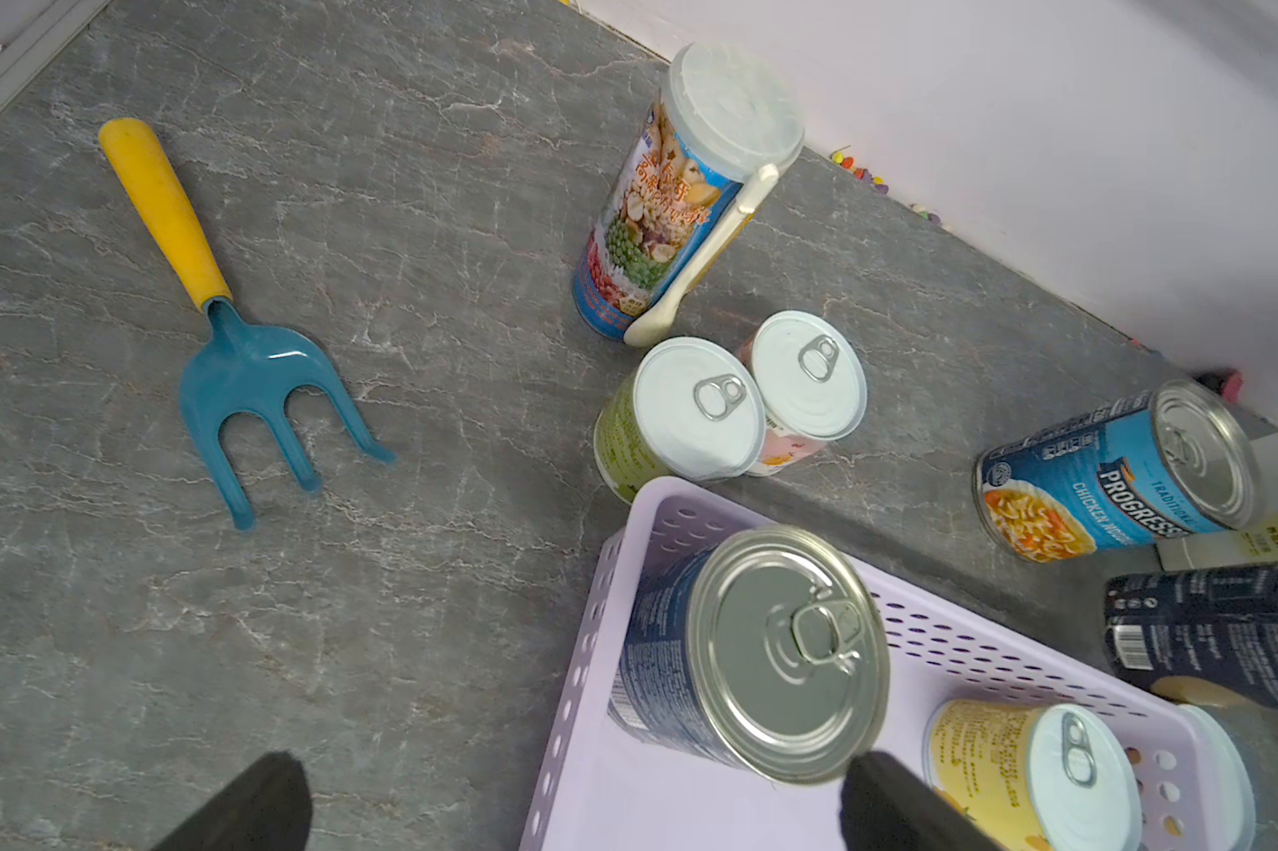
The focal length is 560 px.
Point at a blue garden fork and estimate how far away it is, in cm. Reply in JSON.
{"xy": [254, 363], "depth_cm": 28.1}
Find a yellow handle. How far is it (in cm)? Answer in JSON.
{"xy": [132, 148], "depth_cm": 28.2}
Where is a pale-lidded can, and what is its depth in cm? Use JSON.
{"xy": [751, 681], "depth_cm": 19.6}
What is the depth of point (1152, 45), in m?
0.384
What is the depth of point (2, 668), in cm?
22.7
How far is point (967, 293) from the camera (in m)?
0.479
